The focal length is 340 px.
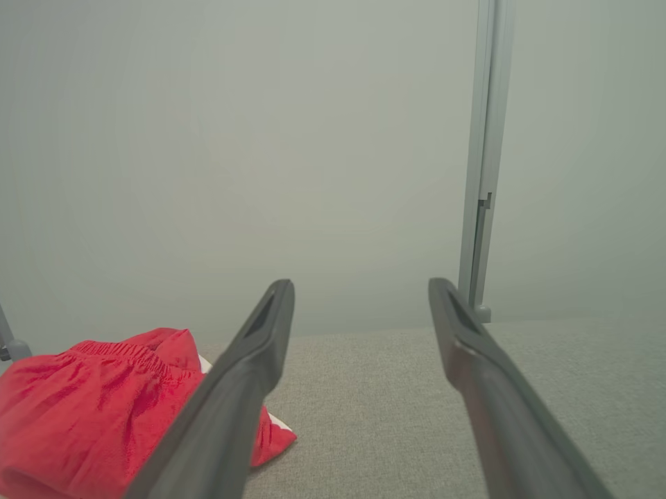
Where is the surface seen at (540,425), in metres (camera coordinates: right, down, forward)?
(0.037, 0.032, 0.055)

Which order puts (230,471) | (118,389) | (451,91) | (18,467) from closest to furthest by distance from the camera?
1. (230,471)
2. (18,467)
3. (118,389)
4. (451,91)

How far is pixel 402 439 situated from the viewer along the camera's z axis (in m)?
0.268

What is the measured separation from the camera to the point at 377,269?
2.346ft

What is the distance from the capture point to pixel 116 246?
692 mm

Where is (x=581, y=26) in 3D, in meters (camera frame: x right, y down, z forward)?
(0.462, -0.420, 0.590)

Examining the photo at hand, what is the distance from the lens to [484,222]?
701 mm

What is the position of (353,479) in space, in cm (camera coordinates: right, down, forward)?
(1.5, 16.9, 24.0)

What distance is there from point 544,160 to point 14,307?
3.680 ft

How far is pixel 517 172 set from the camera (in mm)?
670

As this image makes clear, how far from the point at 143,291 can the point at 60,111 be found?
0.347 m

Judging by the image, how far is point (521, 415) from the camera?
58 millimetres

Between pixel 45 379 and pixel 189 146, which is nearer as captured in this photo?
pixel 45 379

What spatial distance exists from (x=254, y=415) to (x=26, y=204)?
81.4 cm

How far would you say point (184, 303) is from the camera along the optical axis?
2.389 feet

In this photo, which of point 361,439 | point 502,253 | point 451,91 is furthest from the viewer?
point 502,253

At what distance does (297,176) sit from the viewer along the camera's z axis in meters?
0.659

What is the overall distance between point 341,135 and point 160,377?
0.513 metres

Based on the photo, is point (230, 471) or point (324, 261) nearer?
point (230, 471)

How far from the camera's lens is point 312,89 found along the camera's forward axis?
0.617m

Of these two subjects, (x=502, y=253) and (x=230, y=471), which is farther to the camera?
(x=502, y=253)

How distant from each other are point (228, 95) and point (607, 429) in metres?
0.692

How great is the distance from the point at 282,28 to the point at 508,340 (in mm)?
605
